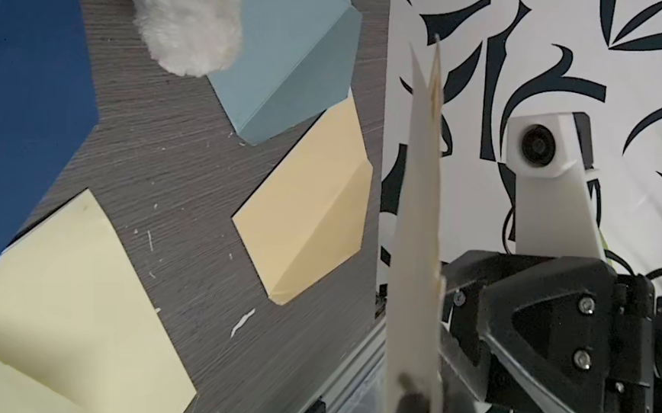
Which is the far one, the point at (523, 188) or the point at (600, 307)? Use a full sentence. Answer: As for the point at (523, 188) and the point at (600, 307), the farther away is the point at (523, 188).
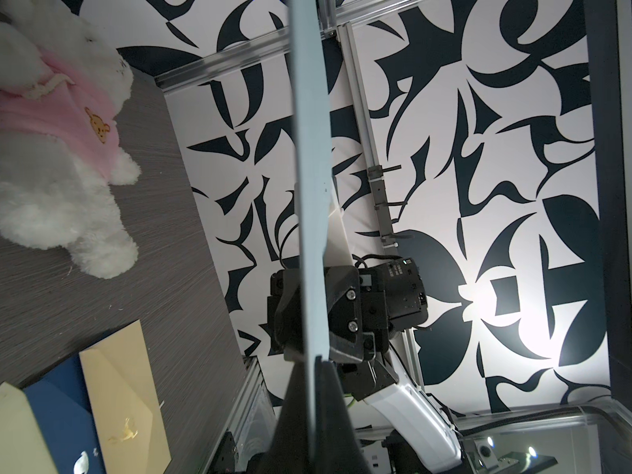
Which is the far one, the point at (342, 108) or the point at (288, 424)? Use a full sentence. Answer: As for the point at (342, 108) and the point at (288, 424), the farther away is the point at (342, 108).
